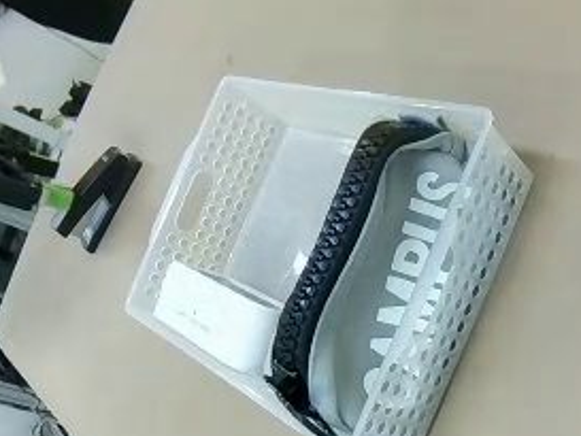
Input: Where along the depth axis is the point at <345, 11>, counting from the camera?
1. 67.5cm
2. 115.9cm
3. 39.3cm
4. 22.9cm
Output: 1
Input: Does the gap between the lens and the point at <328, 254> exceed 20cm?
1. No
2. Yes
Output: 2
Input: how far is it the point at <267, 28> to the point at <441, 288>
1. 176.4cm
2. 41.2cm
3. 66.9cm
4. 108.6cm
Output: 2
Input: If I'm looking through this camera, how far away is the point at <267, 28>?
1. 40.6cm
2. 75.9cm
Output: 2
